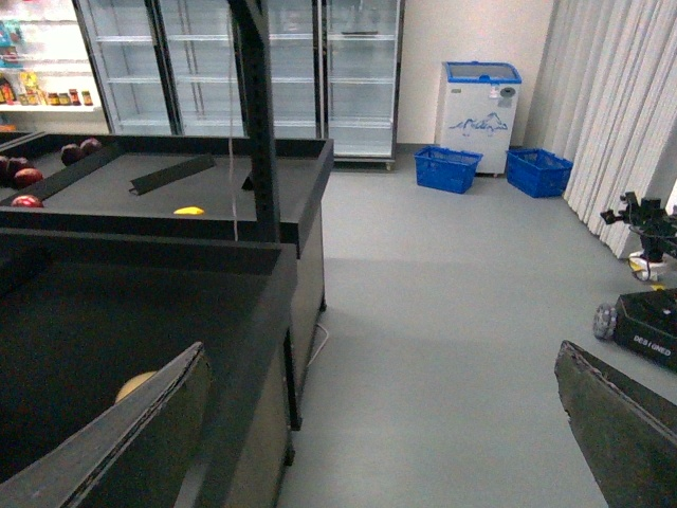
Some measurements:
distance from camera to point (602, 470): 8cm
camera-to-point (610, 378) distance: 8cm
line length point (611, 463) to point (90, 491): 9cm
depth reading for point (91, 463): 6cm
